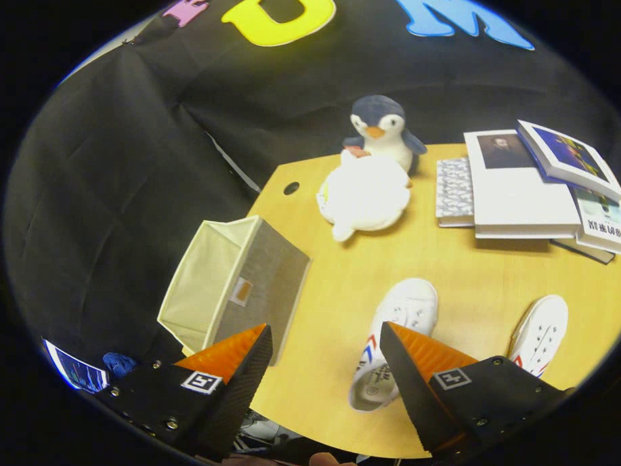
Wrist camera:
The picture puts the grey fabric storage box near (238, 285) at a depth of 29 cm.
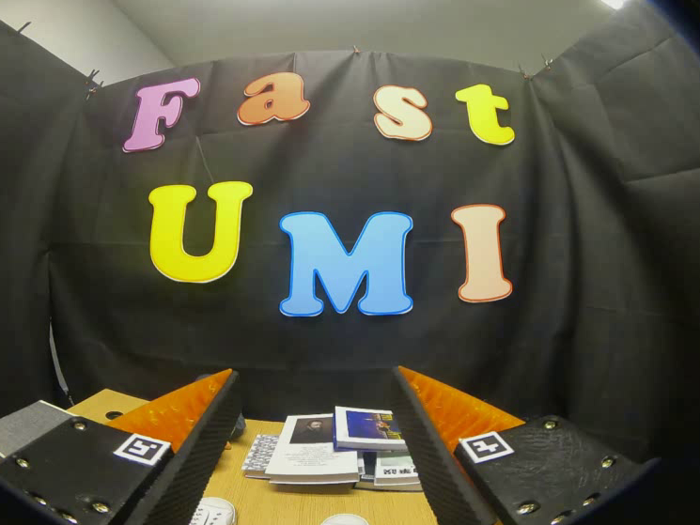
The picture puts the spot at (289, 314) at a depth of 80 cm.
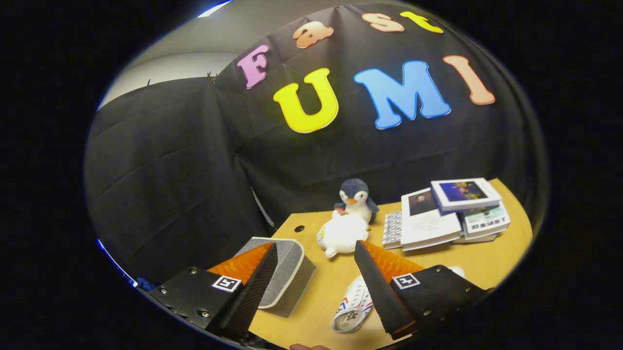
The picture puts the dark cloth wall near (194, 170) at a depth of 86 cm.
